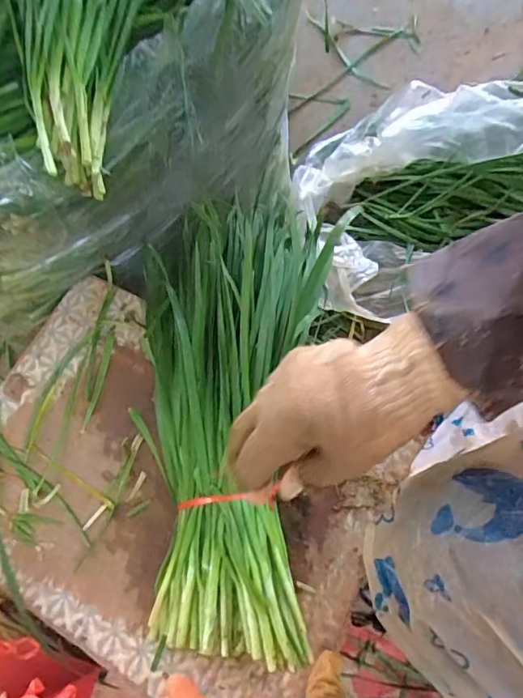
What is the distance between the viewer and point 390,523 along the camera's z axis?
306 millimetres

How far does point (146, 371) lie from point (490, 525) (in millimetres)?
359

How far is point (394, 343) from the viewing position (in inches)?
10.92

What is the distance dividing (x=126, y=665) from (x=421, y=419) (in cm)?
35.0

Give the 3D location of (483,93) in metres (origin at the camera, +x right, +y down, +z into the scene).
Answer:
(0.349, -0.401, 0.759)

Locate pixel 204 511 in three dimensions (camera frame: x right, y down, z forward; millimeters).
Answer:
(-46, 131, 390)

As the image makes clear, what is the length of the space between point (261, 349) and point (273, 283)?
0.08m

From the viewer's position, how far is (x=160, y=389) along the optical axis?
466 millimetres

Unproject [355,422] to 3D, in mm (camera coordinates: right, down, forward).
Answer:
(52, 40, 266)

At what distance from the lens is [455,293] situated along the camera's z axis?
0.25m

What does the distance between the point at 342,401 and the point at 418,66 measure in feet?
3.10

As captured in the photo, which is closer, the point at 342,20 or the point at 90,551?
the point at 90,551

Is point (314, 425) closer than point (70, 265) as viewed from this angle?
Yes

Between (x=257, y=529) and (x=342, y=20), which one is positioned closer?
(x=257, y=529)

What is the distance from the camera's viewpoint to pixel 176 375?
1.496 ft

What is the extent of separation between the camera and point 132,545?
460mm

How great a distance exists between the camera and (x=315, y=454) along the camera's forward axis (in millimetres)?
285

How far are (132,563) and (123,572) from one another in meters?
0.01

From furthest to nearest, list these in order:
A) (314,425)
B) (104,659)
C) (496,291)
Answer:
(104,659) → (314,425) → (496,291)

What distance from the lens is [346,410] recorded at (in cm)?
26.6

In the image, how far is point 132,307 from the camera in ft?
1.77

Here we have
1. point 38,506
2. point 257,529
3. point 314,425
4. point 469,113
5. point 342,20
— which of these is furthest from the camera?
point 342,20

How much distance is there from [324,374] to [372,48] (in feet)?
3.13
